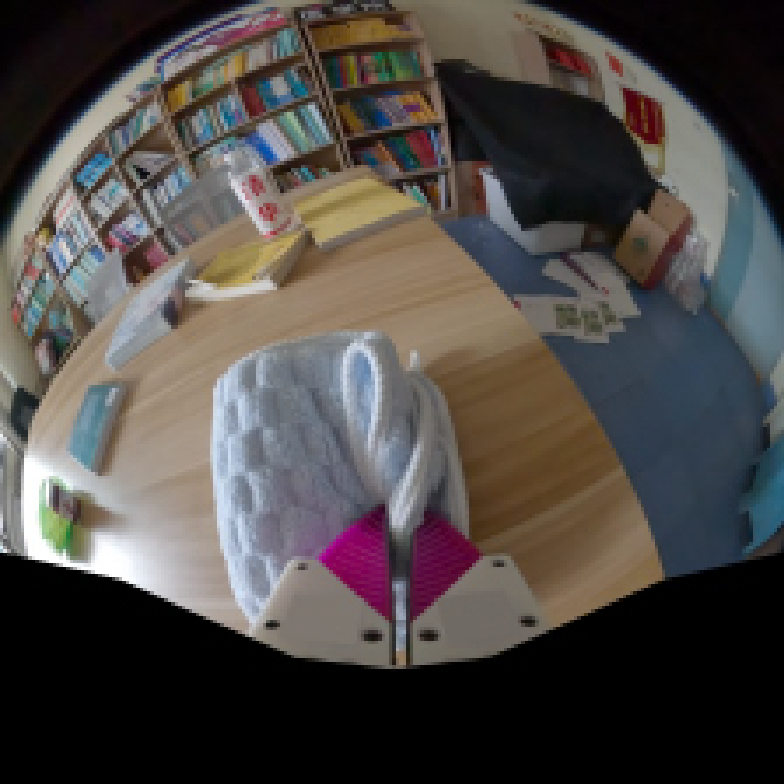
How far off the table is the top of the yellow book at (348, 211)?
1.8 cm
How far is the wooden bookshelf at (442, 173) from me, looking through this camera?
153.8 cm
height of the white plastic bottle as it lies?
19.6 cm
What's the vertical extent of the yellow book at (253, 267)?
3.3 cm
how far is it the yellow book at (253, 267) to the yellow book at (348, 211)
19.3 cm
